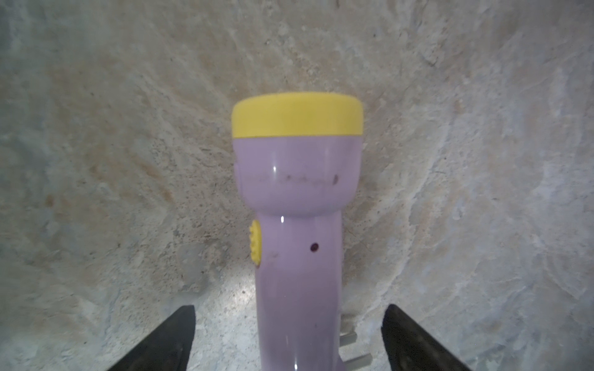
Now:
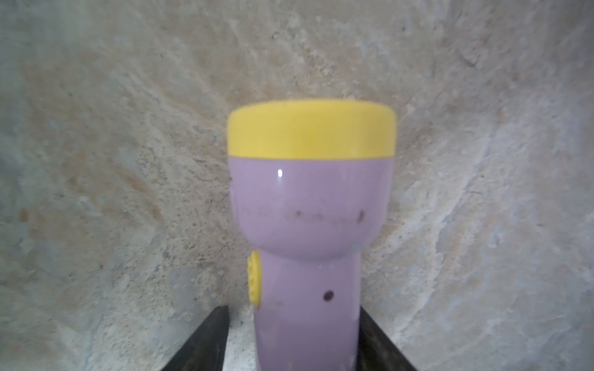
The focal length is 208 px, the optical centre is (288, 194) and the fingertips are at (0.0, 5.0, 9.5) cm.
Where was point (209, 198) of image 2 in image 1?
[214, 181]
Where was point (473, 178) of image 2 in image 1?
[437, 160]
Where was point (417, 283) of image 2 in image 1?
[394, 252]
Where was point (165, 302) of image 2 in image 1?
[176, 275]
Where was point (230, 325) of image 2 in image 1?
[233, 294]
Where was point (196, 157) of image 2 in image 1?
[202, 146]
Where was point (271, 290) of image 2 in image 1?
[269, 246]
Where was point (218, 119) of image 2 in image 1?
[221, 113]
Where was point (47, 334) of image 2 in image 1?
[70, 308]
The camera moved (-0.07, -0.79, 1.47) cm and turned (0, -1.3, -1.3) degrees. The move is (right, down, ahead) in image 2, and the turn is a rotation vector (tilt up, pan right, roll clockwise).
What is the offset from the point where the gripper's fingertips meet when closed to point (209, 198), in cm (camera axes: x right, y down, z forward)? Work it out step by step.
Same point in image 1: (214, 181)
Lens distortion: small, but non-square pixels can throw off triangulation
Depth ≈ 8.7 cm
Right of the camera = (x - centre x) · depth / focal length = (209 - 288) · 8.7 / 208 = -3.3 cm
Down from the camera = (y - centre y) · depth / focal length = (198 - 194) · 8.7 / 208 = 0.2 cm
From the fingertips = (right, down, depth) - fingertips = (-3.3, 0.2, 8.7) - (0.0, 5.0, 9.5) = (-3.3, -4.8, -0.8) cm
Between the fingers? no
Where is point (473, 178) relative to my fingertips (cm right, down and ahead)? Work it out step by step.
Same point in image 1: (437, 160)
Lens distortion: small
Without the rotation = (437, 160) rotated by (0, 1.3, 1.3) degrees = (445, 163)
Parallax in x = 445 - 473 = -28 px
Pixels from centre = 445 - 288 = 157 px
Depth = (focal length · move right - pixels from centre · move ahead) / parallax = (208 · (-0.07) - 157 · 1.47) / (-28) = (-14.56 - 230.79) / (-28) = -245.35 / (-28) = 8.8 cm
Right of the camera = (x - centre x) · depth / focal length = (473 - 288) · 8.8 / 208 = 7.8 cm
Down from the camera = (y - centre y) · depth / focal length = (178 - 194) · 8.8 / 208 = -0.7 cm
From the fingertips = (right, down, depth) - fingertips = (7.8, -0.7, 8.8) - (0.0, 5.0, 9.5) = (7.8, -5.7, -0.7) cm
Between the fingers? no
